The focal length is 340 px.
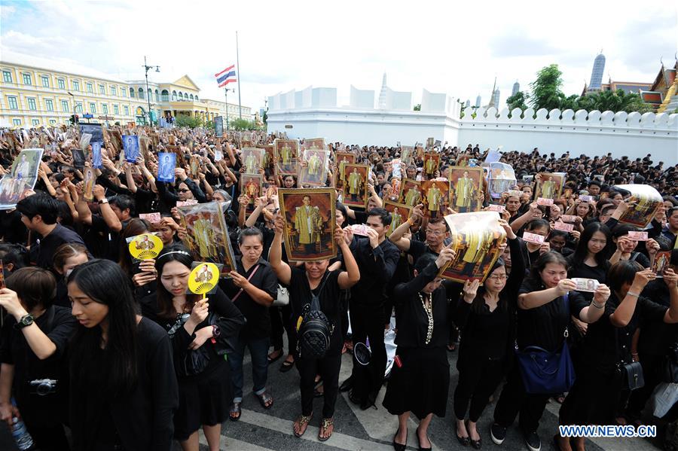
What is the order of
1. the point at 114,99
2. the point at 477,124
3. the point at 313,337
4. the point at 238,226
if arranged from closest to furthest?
the point at 313,337, the point at 238,226, the point at 477,124, the point at 114,99

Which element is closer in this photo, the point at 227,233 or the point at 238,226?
the point at 227,233

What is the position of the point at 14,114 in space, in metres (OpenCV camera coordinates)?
(-49.48, -17.01, 51.69)

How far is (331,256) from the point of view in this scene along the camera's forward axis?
318cm

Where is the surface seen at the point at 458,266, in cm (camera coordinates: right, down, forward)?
(99, 34, 280)

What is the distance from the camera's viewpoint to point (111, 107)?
69.2 m

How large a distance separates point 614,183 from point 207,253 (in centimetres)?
1091

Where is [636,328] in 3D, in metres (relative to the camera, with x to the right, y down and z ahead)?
(2.85, 0.99, 3.25)

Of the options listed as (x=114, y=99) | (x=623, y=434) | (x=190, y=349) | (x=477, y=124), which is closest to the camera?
(x=190, y=349)

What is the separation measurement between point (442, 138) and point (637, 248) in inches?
913

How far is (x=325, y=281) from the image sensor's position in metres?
3.27

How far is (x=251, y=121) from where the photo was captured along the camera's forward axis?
3108 inches

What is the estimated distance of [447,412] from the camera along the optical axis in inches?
150

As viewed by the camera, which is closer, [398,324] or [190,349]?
[190,349]

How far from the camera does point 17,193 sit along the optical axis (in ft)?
14.2

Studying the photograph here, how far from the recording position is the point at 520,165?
1727 centimetres

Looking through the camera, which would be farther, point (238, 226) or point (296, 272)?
point (238, 226)

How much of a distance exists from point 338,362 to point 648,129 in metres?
34.4

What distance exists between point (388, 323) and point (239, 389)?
2249 mm

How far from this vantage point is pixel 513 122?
28.7 m

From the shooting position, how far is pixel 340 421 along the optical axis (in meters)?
3.67

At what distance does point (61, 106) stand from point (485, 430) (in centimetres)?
7812

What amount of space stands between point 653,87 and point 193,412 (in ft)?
234
